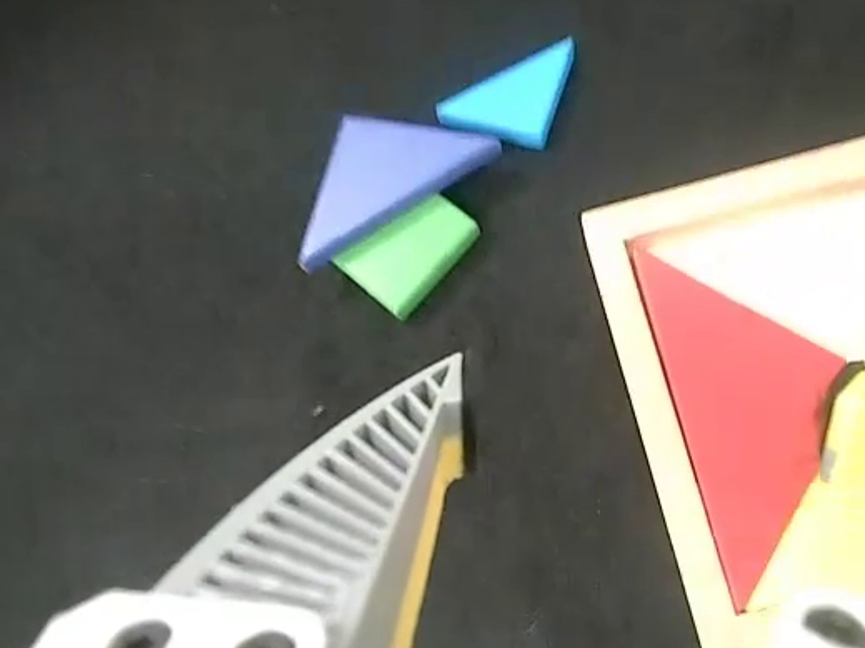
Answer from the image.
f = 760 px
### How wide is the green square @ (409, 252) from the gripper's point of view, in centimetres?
~2.3 centimetres.

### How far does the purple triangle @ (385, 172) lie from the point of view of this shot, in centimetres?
~21.2 centimetres.

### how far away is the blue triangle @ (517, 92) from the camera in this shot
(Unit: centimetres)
~22.3 centimetres.

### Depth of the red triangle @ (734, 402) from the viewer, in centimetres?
~19.2 centimetres.

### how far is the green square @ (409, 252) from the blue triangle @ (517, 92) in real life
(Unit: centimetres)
~5.7 centimetres.

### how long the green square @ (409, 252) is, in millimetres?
~35 millimetres.

